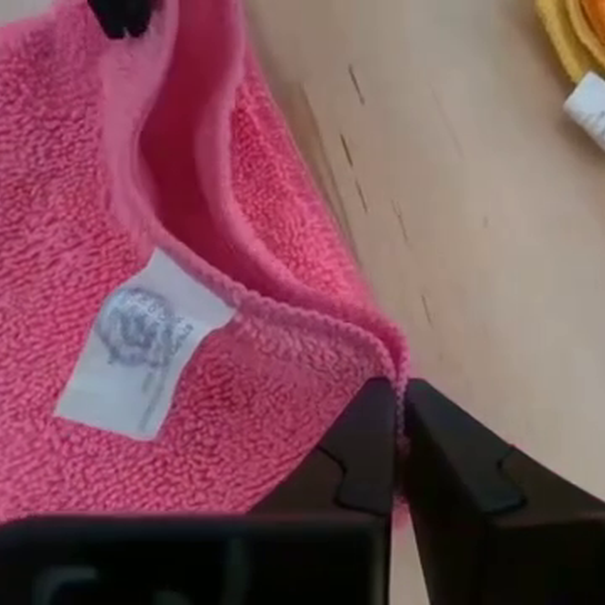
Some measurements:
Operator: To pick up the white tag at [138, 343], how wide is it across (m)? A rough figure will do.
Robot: About 0.02 meters, judging by the image.
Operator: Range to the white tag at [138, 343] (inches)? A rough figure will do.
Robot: It's 5 inches away.
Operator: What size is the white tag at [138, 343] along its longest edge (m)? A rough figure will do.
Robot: Best guess, 0.04 meters.
